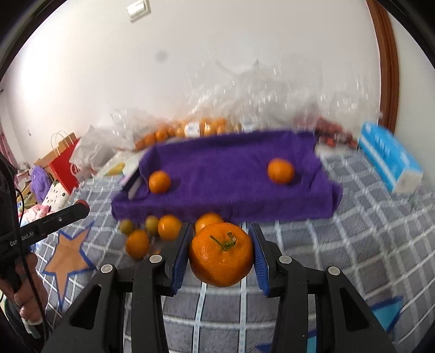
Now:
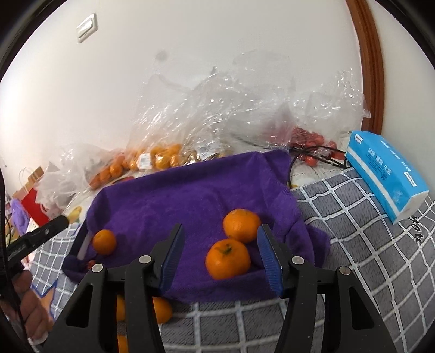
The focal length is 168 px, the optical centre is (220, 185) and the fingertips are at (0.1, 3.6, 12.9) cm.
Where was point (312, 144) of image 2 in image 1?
[333, 130]
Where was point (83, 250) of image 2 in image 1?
[133, 191]
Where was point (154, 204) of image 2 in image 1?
[206, 158]
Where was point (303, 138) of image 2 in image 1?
[326, 125]
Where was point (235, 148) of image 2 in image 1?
[273, 126]
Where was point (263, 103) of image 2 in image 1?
[297, 94]
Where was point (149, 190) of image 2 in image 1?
[199, 149]
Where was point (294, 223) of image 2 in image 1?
[318, 171]
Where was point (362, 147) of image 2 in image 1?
[370, 135]
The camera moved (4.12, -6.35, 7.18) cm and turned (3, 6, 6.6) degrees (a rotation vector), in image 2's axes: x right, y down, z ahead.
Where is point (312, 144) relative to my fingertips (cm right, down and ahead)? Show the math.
Match in image 1: (333, 130)
Lens distortion: too large to triangulate
Depth by eye ≈ 28.1 cm
Right of the camera ≈ 17.6 cm
Down from the camera ≈ -7.8 cm
From the fingertips = (right, down, depth) - fingertips = (17.6, -7.8, 28.1) - (0.1, 3.6, 12.9) = (17.5, -11.4, 15.2) cm
Would closing now pinch that exact spot? no
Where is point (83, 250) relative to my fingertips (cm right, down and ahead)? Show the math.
Match in image 1: (133, 191)
Lens distortion: too large to triangulate
Depth by eye ≈ 19.7 cm
Right of the camera ≈ -23.4 cm
Down from the camera ≈ 11.2 cm
From the fingertips = (right, down, depth) - fingertips = (-23.4, 11.2, 19.7) - (0.1, 3.6, 12.9) = (-23.5, 7.6, 6.8) cm
Would closing now pinch that exact spot? no
